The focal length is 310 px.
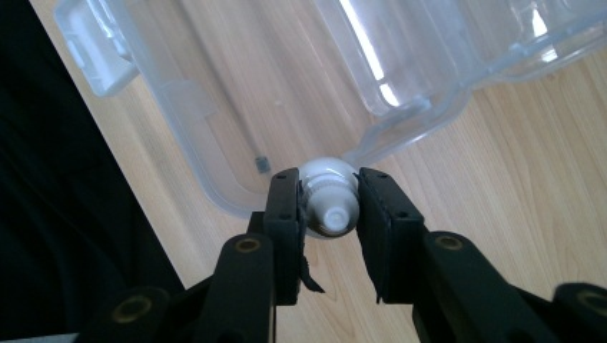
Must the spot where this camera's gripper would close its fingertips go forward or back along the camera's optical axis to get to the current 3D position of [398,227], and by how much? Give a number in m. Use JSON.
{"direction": "back", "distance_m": 0.038}

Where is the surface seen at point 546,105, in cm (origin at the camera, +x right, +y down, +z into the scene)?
(24.7, -6.9, 31.3)

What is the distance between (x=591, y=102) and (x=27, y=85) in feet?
1.902

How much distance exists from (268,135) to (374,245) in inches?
8.65

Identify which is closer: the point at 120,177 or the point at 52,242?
the point at 52,242

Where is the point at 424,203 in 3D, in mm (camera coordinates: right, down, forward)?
(119, 30, 304)

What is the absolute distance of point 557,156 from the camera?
0.314 metres

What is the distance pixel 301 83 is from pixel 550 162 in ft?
0.869

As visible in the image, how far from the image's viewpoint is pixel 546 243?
0.314m

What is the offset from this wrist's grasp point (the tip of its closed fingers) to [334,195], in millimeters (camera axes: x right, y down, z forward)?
(1, -1, -17)

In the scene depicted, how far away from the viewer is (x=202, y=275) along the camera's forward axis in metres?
0.288

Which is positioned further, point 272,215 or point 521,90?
point 521,90

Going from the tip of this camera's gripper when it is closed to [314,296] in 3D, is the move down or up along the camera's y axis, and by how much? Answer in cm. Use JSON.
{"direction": "down", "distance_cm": 11.0}

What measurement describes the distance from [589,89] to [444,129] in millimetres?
160

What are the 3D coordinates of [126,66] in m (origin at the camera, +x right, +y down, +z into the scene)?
(-0.115, -0.070, 0.202)

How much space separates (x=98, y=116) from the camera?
0.280 meters

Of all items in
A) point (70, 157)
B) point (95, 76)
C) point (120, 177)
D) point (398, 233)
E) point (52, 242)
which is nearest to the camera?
point (398, 233)

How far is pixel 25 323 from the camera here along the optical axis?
27.5 centimetres

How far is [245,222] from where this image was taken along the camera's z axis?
0.290 m

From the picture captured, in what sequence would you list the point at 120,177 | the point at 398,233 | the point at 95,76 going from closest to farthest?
the point at 398,233
the point at 95,76
the point at 120,177

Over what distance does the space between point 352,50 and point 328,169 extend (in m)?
0.223

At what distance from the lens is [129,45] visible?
0.612ft

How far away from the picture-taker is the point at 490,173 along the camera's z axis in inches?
12.16

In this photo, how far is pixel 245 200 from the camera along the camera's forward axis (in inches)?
11.44

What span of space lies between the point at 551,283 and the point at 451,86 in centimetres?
22.6

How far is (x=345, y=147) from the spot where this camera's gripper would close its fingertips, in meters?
0.191

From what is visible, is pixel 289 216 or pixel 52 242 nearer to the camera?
pixel 289 216
